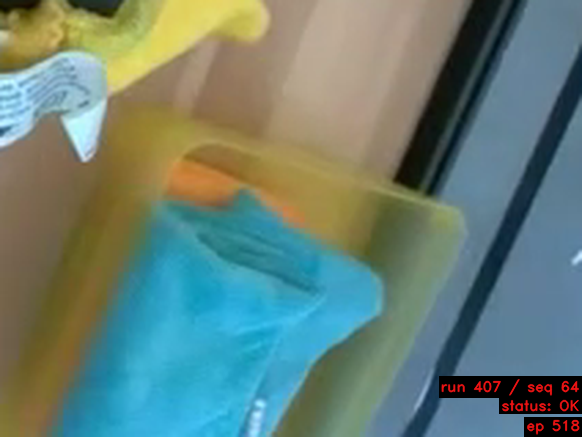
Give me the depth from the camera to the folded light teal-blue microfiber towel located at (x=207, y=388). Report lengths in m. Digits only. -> 0.406
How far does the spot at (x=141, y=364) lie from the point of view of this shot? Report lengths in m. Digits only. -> 0.378
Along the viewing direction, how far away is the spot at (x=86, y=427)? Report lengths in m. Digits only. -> 0.382
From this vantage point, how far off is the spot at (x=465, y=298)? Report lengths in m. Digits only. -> 2.117
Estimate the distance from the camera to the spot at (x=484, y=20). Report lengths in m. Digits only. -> 0.495
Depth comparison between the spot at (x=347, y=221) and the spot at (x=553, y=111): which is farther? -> spot at (x=553, y=111)
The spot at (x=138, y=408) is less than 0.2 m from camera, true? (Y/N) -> N
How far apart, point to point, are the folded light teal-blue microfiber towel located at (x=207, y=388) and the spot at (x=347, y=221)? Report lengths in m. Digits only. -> 0.146
